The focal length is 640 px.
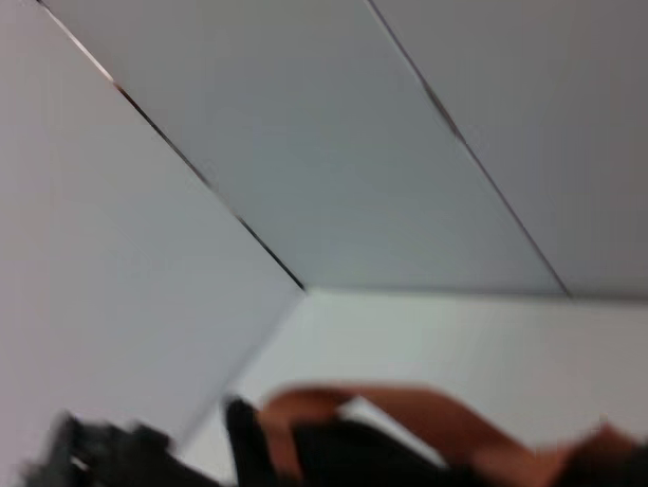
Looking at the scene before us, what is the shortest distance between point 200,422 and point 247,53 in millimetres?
481

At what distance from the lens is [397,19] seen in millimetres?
399

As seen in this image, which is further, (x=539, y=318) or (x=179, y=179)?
(x=179, y=179)

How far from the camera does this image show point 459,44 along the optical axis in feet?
1.267

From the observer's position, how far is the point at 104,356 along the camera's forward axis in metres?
0.743

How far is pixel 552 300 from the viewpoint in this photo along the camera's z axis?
0.549 metres

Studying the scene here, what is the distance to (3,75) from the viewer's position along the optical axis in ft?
2.265

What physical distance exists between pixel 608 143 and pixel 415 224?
0.228 meters

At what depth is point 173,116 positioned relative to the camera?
714 millimetres

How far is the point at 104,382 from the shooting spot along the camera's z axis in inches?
29.15

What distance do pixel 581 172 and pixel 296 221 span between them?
1.241ft

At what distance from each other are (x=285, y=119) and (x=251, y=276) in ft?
1.116

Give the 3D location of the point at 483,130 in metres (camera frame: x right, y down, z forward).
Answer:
(0.107, -0.075, 0.430)

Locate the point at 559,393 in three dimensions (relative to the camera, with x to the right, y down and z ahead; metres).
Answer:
(0.172, 0.109, 0.469)

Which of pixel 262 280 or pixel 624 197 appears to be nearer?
pixel 624 197

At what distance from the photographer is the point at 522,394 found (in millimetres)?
492

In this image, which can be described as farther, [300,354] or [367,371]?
[300,354]

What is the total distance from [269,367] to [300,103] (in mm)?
393

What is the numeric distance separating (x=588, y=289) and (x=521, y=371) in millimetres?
82

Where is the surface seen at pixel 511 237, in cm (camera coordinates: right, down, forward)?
(14.9, -0.5, 51.1)

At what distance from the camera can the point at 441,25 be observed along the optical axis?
38.4cm

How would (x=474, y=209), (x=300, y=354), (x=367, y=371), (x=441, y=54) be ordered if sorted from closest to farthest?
(x=441, y=54), (x=474, y=209), (x=367, y=371), (x=300, y=354)

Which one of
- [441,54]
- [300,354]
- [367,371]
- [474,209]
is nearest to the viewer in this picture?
[441,54]
